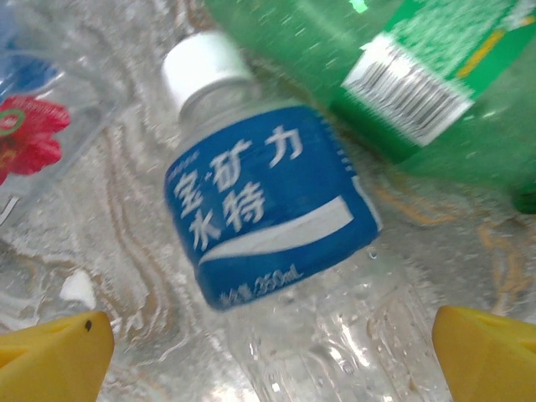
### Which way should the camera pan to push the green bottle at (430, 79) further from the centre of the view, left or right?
left

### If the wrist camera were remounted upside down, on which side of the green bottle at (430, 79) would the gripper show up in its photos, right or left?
right

